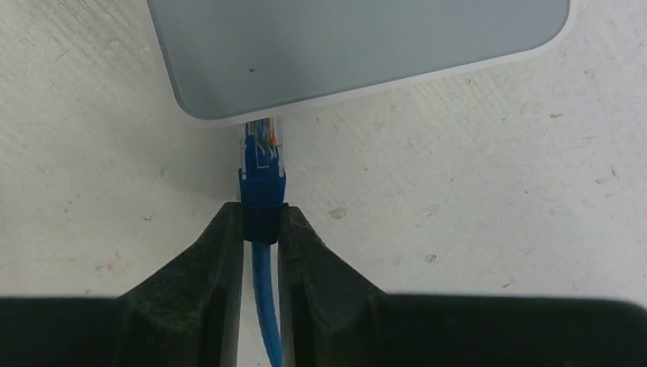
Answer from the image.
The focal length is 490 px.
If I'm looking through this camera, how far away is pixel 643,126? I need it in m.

Around 0.177 m.

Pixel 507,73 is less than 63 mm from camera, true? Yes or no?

No.

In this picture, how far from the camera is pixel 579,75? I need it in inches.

Around 6.3 in.

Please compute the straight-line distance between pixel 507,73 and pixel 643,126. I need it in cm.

Around 5.9 cm.

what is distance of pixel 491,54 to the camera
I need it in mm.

Around 125 mm.

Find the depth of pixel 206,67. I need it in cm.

Around 11.0 cm.

